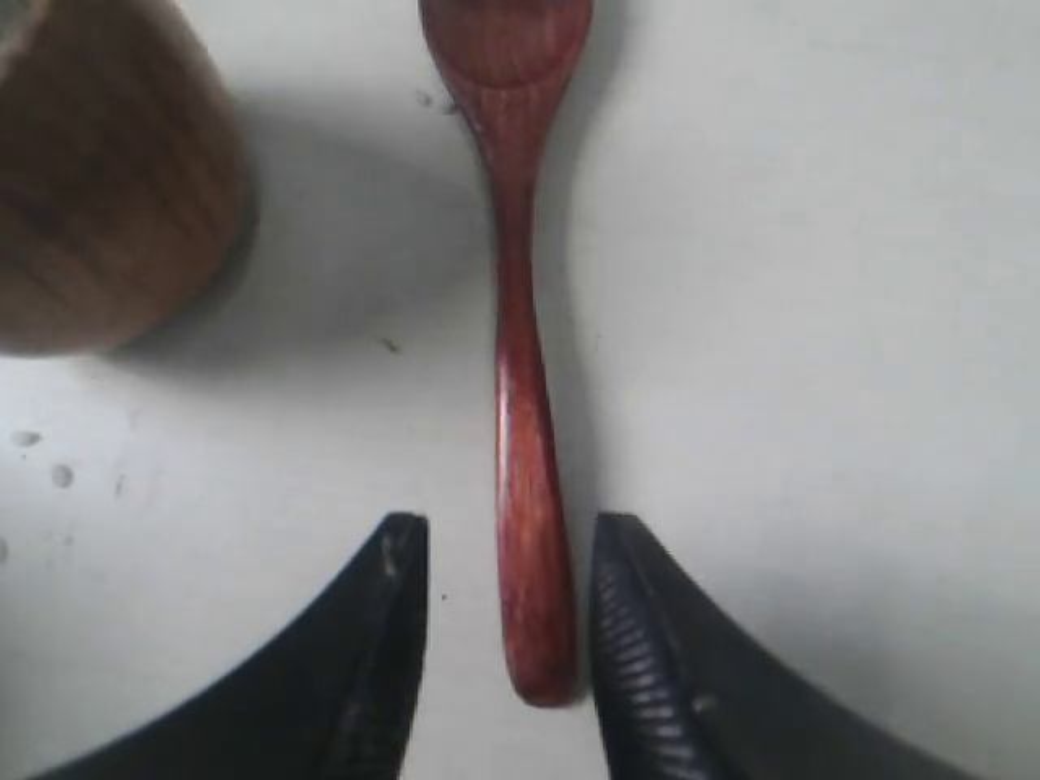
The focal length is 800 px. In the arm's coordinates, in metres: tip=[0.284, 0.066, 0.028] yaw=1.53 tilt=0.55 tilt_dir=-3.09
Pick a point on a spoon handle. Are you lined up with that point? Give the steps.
Spoon handle: at (537, 584)
Spot straight below the gripper: (521, 556)
Error right in the image: about 0.003 m
Error up in the image: about -0.005 m
Image right, in the arm's axes = (cos(yaw), sin(yaw)) = (cos(1.53), sin(1.53)) = (0.041, 0.999)
Image up, in the arm's axes = (-sin(yaw), cos(yaw)) = (-0.999, 0.041)
Move = error right * image right + error up * image up = 0.003 * (0.041, 0.999) + (-0.005) * (-0.999, 0.041) = (0.005, 0.003) m
Goal = tip + move = (0.284, 0.066) + (0.005, 0.003) = (0.289, 0.069) m
Distance to move = sqrt(0.005^2 + 0.003^2) = 0.006 m
Lined up (within 0.02 m)? 0.006 < 0.02, so yes
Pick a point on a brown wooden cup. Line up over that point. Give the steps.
Brown wooden cup: at (124, 182)
Spot straight below the gripper: (521, 556)
Error right in the image: about -0.062 m
Error up in the image: about 0.060 m
Image right, in the arm's axes = (cos(yaw), sin(yaw)) = (cos(1.53), sin(1.53)) = (0.041, 0.999)
Image up, in the arm's axes = (-sin(yaw), cos(yaw)) = (-0.999, 0.041)
Move = error right * image right + error up * image up = -0.062 * (0.041, 0.999) + 0.060 * (-0.999, 0.041) = (-0.062, -0.059) m
Goal = tip + move = (0.284, 0.066) + (-0.062, -0.059) = (0.222, 0.007) m
Distance to move = sqrt((-0.062)^2 + (-0.059)^2) = 0.086 m
Lined up to begin with (within 0.02 m)? 0.086 >= 0.02, so no
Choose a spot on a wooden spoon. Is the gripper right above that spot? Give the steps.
Wooden spoon: at (507, 56)
Spot straight below the gripper: (521, 556)
Error right in the image: about -0.005 m
Error up in the image: about 0.111 m
Image right, in the arm's axes = (cos(yaw), sin(yaw)) = (cos(1.53), sin(1.53)) = (0.041, 0.999)
Image up, in the arm's axes = (-sin(yaw), cos(yaw)) = (-0.999, 0.041)
Move = error right * image right + error up * image up = -0.005 * (0.041, 0.999) + 0.111 * (-0.999, 0.041) = (-0.111, 0.000) m
Goal = tip + move = (0.284, 0.066) + (-0.111, 0.000) = (0.173, 0.066) m
Distance to move = sqrt((-0.111)^2 + 0.000^2) = 0.111 m
Lined up (within 0.02 m)? 0.111 >= 0.02, so no
